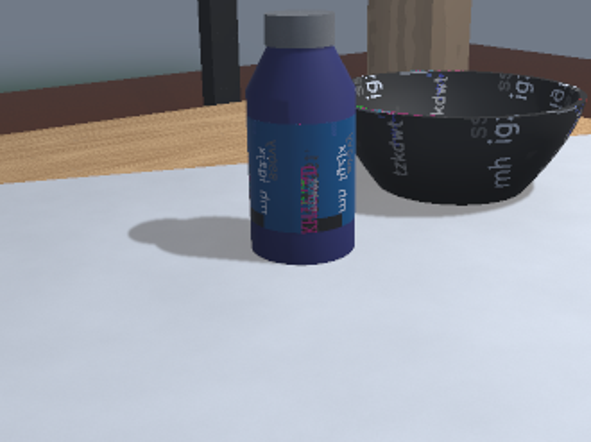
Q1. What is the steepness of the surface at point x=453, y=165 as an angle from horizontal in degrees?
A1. 61

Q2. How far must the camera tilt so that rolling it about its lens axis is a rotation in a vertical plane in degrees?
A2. 21

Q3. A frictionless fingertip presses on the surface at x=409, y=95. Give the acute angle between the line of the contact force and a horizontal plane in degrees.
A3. 22

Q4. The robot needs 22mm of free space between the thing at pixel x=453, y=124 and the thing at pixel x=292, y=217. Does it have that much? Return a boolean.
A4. True

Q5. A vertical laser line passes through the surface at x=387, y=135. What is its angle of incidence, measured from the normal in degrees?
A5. 69

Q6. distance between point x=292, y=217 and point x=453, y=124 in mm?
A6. 94

